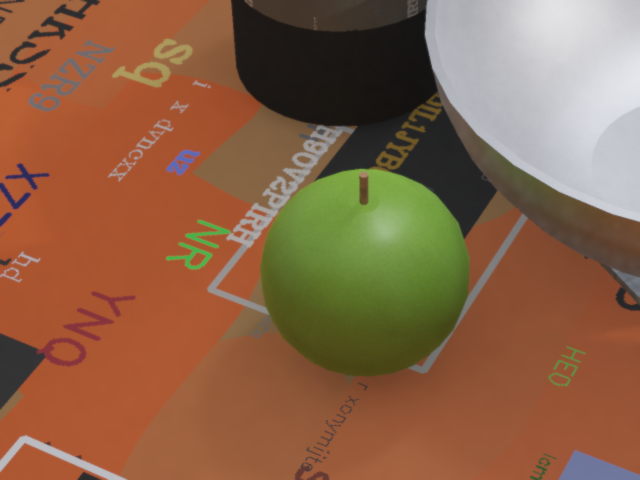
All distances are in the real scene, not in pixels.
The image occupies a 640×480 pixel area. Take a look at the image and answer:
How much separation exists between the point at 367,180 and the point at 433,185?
0.095 meters

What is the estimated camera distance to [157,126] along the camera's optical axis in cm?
58.8

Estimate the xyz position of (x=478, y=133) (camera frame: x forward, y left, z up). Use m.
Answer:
(0.483, -0.044, 0.030)

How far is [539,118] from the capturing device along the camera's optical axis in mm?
565

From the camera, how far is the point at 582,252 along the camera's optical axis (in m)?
0.494

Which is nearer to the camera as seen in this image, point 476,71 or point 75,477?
point 75,477

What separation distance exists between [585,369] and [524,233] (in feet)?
0.193

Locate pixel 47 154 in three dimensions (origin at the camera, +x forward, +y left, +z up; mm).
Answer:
(579, 91, 29)

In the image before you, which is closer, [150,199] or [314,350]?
[314,350]

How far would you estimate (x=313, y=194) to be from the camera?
0.485 metres

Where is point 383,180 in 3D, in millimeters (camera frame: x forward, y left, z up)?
(485, -18, 17)

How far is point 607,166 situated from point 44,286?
183mm

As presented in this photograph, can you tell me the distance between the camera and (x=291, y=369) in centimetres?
50.8

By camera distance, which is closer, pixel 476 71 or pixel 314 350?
pixel 314 350

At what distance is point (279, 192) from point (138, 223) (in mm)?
47

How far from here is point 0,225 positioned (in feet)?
1.820

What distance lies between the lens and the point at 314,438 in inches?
19.24

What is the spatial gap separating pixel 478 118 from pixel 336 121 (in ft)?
0.194

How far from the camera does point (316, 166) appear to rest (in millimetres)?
571

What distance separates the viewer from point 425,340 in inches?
18.87

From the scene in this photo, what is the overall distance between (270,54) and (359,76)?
0.100 feet
